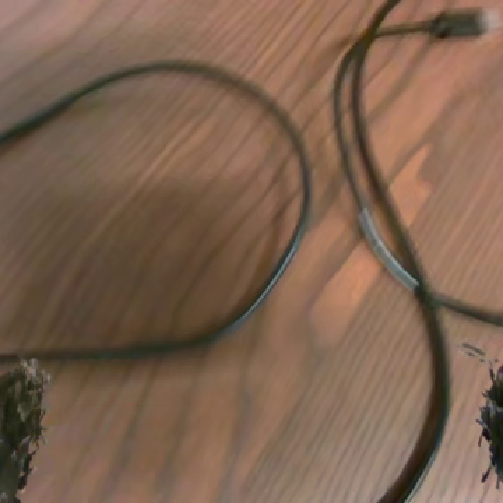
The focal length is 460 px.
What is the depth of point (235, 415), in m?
0.192
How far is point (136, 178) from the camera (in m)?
0.227
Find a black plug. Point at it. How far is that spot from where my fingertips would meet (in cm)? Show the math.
Where the fingertips would meet: pixel (250, 416), depth ≈ 9.5 cm
Black plug: pixel (465, 23), depth ≈ 26.6 cm
Forward = object depth - fingertip depth = 26.6 - 9.5 = 17.1 cm
Right of the fingertips ≈ 12.7 cm
Down from the fingertips ≈ -16.9 cm
Straight-line distance = sqrt(forward^2 + right^2 + down^2) = sqrt(17.1^2 + 12.7^2 + (-16.9)^2) = 27.2 cm
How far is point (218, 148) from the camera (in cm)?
23.5
